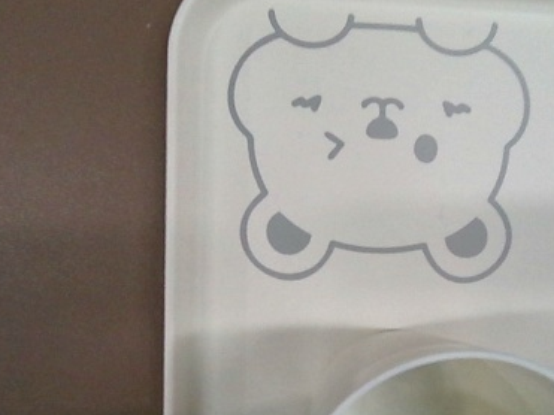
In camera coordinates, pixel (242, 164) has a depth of 199 mm.
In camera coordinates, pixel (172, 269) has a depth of 191 mm.
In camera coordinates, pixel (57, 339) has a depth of 202 mm.
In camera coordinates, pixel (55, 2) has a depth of 207 mm.
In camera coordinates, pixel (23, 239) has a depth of 204 mm.
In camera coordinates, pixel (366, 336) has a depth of 196 mm.
